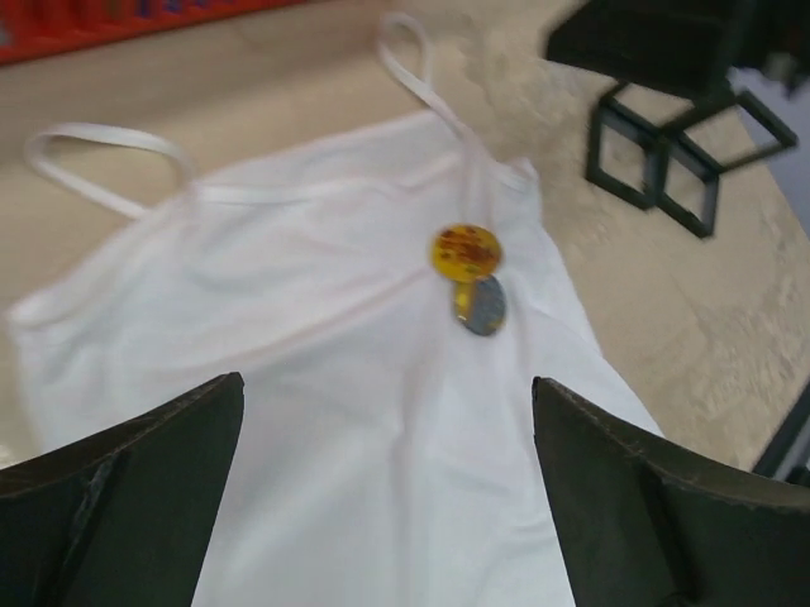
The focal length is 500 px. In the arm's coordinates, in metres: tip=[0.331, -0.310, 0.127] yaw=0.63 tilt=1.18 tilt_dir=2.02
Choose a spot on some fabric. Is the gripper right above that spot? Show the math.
Fabric: pixel (386, 481)
Spot straight below the gripper: (306, 418)
Offset right in the image ≈ 0.045 m
Offset up in the image ≈ -0.030 m
Image right, in the arm's axes = (cos(yaw), sin(yaw)) = (cos(0.63), sin(0.63)) = (0.808, 0.589)
Image up, in the arm's axes = (-sin(yaw), cos(yaw)) = (-0.589, 0.808)
Move = offset right × image right + offset up × image up = 0.045 × (0.808, 0.589) + (-0.030) × (-0.589, 0.808) = (0.054, 0.002) m
Target = tip + move = (0.331, -0.310) + (0.054, 0.002) = (0.385, -0.308) m
Distance to move = √(0.054² + 0.002²) = 0.054 m
Lined up (within 0.02 m)? 0.054 ≥ 0.02, so no
